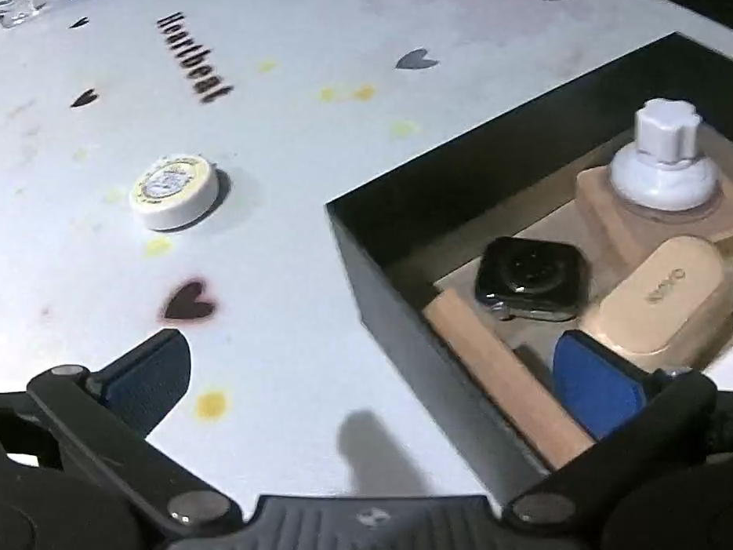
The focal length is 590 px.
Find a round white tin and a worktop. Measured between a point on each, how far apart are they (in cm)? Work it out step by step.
Round white tin: pixel (175, 191), depth ≈ 30.5 cm
Worktop: pixel (294, 4), depth ≈ 51.0 cm
Gap across the image ≈ 17.7 cm
Depth gap = 51.0 − 30.5 = 20.5 cm
Total distance = √(gap across the image² + depth gap²) = √(17.7² + 20.5²) = 27.1 cm
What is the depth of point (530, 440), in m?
0.131
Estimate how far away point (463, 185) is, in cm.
22.6
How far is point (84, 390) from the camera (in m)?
0.090
